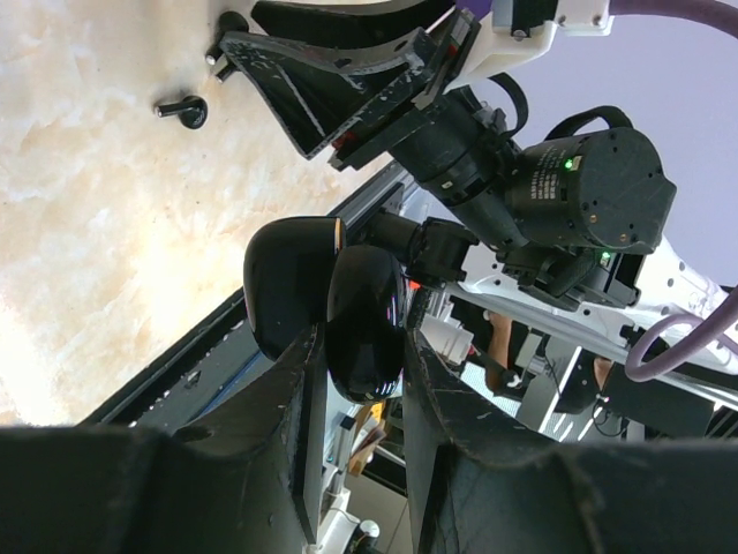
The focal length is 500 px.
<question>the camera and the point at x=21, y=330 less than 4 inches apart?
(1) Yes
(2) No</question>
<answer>2</answer>
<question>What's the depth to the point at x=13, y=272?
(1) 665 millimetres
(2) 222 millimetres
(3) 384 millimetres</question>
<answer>2</answer>
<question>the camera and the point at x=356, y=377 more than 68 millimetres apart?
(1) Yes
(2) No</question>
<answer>1</answer>
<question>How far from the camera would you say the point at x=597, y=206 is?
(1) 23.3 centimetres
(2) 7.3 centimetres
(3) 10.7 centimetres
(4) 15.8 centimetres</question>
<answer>1</answer>
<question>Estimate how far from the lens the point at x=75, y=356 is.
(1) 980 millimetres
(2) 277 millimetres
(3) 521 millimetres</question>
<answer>2</answer>
